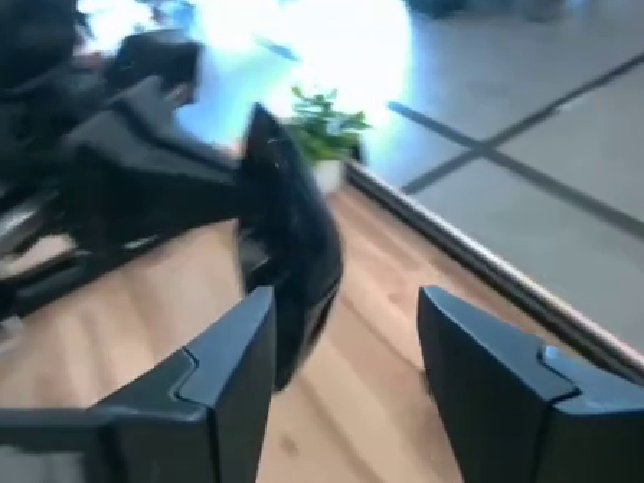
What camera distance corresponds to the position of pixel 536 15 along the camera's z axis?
3041mm

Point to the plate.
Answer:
(285,257)

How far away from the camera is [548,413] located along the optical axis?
0.061 m

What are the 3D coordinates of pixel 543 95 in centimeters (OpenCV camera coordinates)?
(113.9, -74.9, 240.0)

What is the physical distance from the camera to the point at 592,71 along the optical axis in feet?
8.164

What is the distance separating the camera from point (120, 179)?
18.9cm

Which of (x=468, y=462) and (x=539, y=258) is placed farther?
(x=539, y=258)

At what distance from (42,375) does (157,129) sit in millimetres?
484

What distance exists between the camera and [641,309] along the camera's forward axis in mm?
1453

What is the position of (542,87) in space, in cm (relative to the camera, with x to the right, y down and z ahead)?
(116.0, -81.3, 245.8)

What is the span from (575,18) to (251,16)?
8.341ft

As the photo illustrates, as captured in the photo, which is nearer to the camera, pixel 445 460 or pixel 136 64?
pixel 136 64

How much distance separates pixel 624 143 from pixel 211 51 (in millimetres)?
2878

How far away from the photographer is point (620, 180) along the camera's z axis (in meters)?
1.878

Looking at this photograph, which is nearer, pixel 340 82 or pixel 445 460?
pixel 445 460

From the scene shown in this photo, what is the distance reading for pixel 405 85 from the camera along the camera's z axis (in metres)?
2.716

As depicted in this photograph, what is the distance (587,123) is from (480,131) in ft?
1.574

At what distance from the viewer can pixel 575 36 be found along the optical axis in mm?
2793
